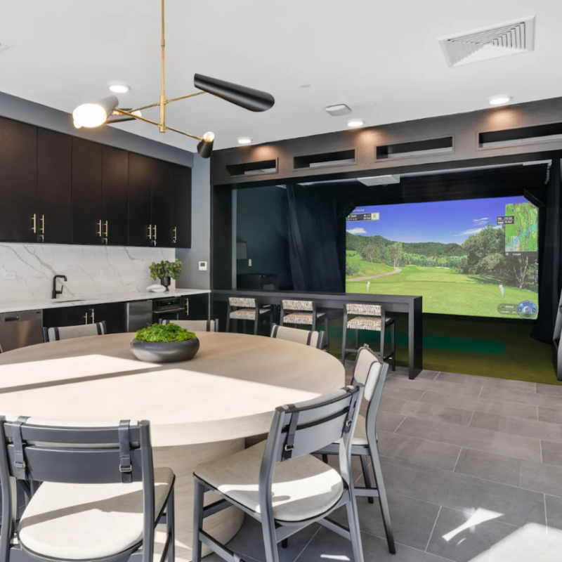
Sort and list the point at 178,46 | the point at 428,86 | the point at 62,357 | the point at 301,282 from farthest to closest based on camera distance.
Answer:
the point at 301,282 > the point at 428,86 > the point at 178,46 > the point at 62,357

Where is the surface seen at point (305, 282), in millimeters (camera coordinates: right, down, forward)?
(490, 21, 8602)

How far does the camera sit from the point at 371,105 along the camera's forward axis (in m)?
4.09

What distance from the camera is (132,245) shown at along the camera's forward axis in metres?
5.25

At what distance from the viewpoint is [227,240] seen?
6.23m

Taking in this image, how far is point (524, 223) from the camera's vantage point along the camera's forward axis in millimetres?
8266

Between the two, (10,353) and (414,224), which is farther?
(414,224)

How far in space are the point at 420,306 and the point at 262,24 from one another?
11.2 ft

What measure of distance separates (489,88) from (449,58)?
80cm

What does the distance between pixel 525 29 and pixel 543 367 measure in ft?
12.9

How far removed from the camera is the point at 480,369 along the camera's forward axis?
200 inches

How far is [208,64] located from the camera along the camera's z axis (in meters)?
3.22

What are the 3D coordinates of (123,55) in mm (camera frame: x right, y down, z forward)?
(-1110, -1592, 3094)

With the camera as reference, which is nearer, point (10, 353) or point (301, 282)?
point (10, 353)

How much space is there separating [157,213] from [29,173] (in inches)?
65.2

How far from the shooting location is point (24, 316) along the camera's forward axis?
12.6ft

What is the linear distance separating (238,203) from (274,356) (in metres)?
5.38

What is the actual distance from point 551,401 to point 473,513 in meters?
2.23

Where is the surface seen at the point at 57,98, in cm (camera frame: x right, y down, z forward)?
(-202, -165, 397)

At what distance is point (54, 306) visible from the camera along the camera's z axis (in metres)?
4.06

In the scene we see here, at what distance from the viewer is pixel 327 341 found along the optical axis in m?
4.85

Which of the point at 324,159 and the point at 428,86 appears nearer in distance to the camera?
the point at 428,86

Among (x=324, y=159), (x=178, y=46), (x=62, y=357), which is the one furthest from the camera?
(x=324, y=159)
